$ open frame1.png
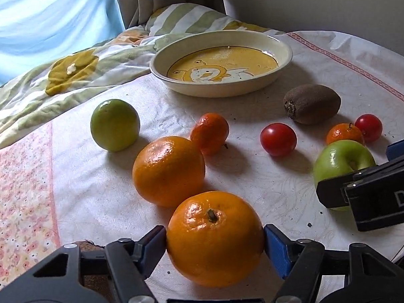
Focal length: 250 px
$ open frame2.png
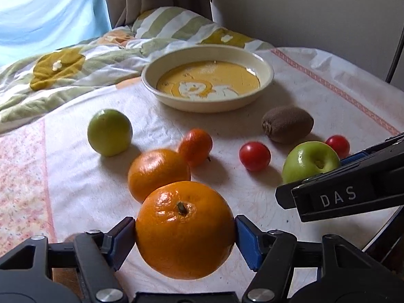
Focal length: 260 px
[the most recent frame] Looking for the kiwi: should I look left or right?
right
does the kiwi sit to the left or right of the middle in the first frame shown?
right
